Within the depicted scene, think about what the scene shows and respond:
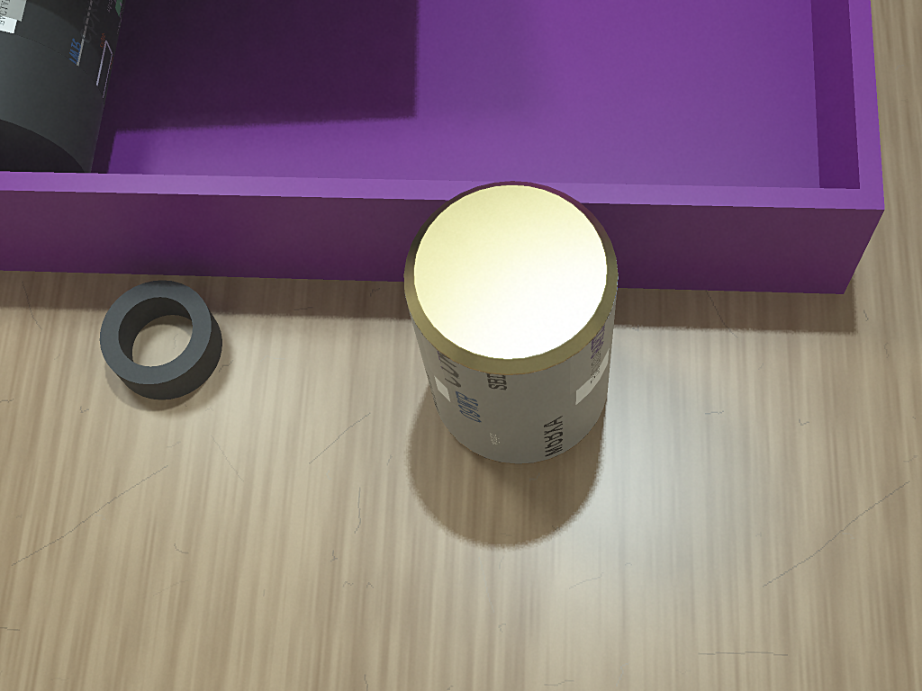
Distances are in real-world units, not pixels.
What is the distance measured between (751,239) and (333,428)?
0.617ft

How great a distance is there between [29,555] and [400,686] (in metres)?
0.164

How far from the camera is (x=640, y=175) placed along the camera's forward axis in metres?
0.565

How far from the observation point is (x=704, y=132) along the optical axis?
1.875 feet

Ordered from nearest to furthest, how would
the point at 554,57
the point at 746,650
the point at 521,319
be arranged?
the point at 521,319 → the point at 746,650 → the point at 554,57

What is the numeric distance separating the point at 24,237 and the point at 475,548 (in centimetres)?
23.3

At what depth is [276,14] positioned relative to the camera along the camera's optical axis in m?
0.614

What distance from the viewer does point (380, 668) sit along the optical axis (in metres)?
0.494

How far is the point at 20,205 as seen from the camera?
0.514 metres

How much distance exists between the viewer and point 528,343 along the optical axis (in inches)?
16.64

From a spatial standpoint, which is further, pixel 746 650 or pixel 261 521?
pixel 261 521

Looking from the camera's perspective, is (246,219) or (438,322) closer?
(438,322)

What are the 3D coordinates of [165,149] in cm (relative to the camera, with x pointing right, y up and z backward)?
(-13.8, 9.1, -58.9)

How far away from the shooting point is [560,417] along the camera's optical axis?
475 mm

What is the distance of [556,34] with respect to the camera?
598 millimetres

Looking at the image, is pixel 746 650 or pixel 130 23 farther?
pixel 130 23

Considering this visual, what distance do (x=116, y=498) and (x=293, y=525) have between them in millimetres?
77

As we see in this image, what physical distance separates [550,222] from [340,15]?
226 mm

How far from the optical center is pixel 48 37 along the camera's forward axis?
20.75 inches

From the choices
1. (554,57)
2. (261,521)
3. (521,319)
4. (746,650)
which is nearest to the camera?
(521,319)

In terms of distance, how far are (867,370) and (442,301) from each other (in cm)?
20.1

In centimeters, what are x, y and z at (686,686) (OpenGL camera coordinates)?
(8.6, -13.0, -48.3)

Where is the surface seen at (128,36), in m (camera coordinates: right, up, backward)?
(-0.162, 0.151, -0.616)
